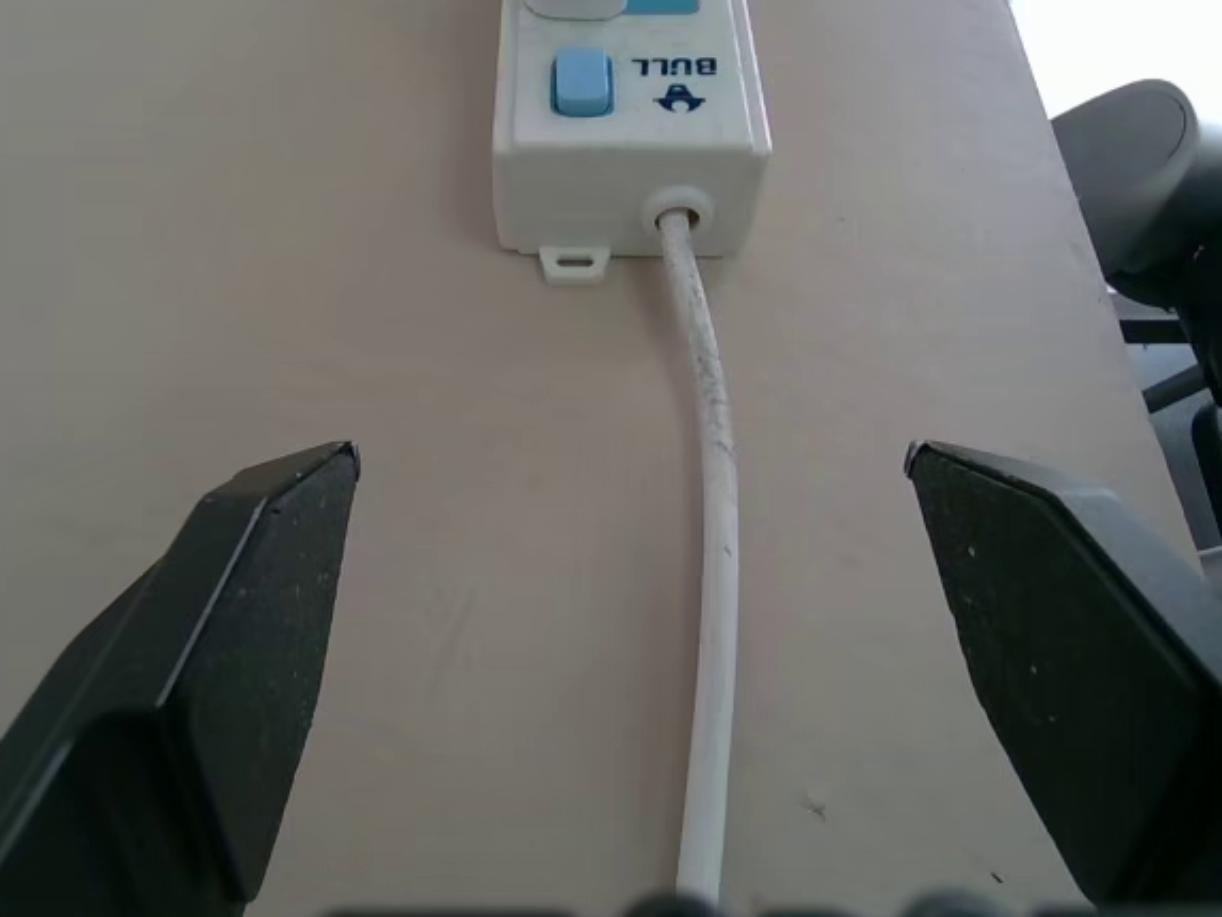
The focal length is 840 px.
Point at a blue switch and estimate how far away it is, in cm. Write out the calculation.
Pixel: (583, 84)
Opposite edges: (551, 82), (613, 82)
Size in the image = 613 - 551 = 62 px
Real size ≈ 1.3 cm
Distance = focal length * real size / size in the image = 840 * 1.3 / 62 = 17.6 cm
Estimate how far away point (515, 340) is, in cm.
18.6
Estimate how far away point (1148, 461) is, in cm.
17.6
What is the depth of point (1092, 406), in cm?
18.2
